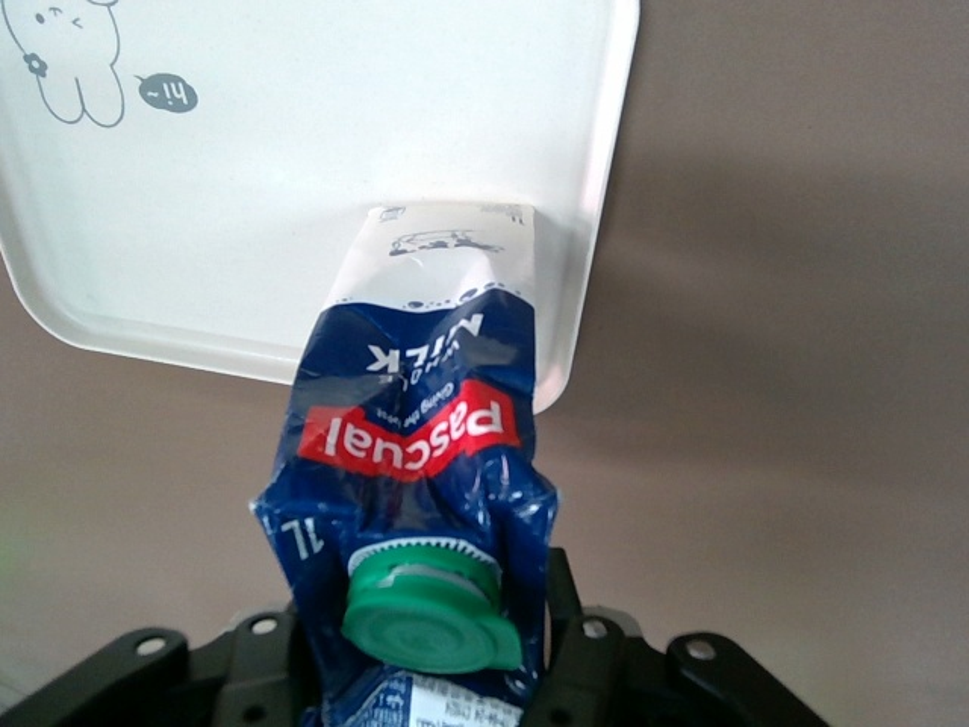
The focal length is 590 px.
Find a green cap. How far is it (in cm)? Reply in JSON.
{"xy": [432, 606], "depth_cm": 10.3}
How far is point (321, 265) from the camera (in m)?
0.298
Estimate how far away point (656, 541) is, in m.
0.356
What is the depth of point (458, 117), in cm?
25.2
